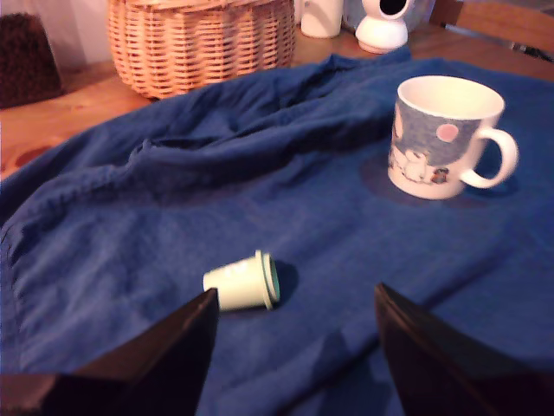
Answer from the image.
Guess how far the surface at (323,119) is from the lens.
35.3 centimeters
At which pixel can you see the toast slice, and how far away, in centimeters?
This image doesn't seem to have a toast slice in it.
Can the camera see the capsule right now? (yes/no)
yes
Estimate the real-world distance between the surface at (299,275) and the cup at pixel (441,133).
15.4 centimeters
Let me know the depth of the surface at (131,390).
7.3 centimeters
